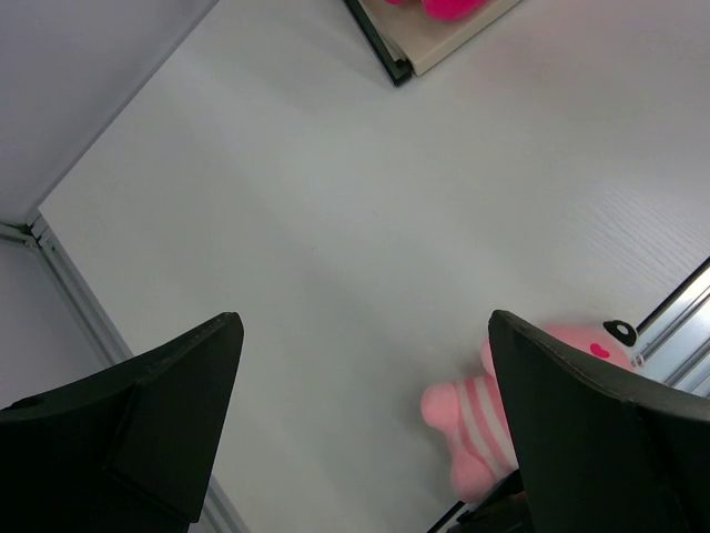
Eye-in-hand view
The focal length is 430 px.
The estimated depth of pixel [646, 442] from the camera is 7cm.
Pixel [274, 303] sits 52cm from the camera.
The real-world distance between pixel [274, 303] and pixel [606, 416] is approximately 47cm.
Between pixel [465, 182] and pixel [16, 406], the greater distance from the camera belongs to pixel [465, 182].
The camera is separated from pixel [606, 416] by 8cm.
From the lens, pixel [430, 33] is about 50cm away.
